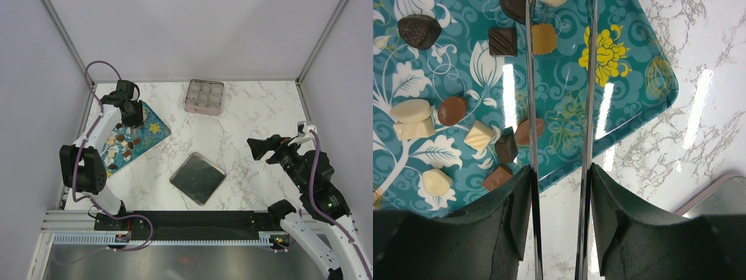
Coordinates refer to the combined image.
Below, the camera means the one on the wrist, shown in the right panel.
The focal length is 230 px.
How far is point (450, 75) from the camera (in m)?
0.236
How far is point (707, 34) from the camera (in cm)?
24.1
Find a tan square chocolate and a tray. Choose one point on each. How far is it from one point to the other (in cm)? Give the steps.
Tan square chocolate: at (544, 38), depth ≈ 21.3 cm
Tray: at (629, 70), depth ≈ 24.6 cm
Difference across the image ≈ 9.2 cm
Depth difference = 24.6 - 21.3 = 3.3 cm
Straight-line distance = √(difference across the image² + depth difference²) = √(9.2² + 3.3²) = 9.8 cm
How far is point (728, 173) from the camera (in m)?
0.310
